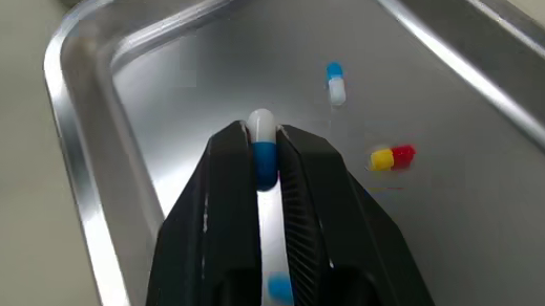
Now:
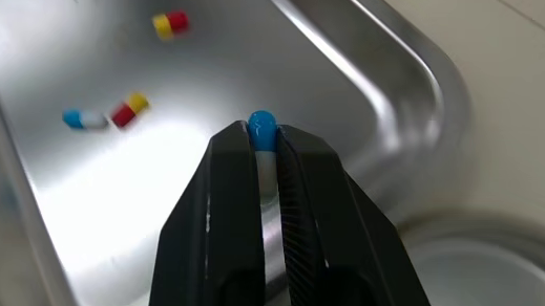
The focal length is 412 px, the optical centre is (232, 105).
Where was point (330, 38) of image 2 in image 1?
out of view
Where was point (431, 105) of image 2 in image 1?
out of view
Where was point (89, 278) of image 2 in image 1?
out of view
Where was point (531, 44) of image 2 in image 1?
out of view
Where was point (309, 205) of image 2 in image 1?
on the gripper
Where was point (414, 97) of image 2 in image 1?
out of view
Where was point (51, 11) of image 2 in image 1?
hidden
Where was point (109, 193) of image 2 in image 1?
out of view
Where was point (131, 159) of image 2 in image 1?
out of view
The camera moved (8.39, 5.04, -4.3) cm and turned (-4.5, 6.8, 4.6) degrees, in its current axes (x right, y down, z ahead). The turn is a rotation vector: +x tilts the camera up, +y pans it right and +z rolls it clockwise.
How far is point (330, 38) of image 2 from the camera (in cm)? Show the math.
Same point in image 1: out of view, so can't triangulate
Depth by eye ≈ 21.1 cm
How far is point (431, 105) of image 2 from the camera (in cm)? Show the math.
Same point in image 1: out of view, so can't triangulate
Depth by eye ≈ 16.8 cm
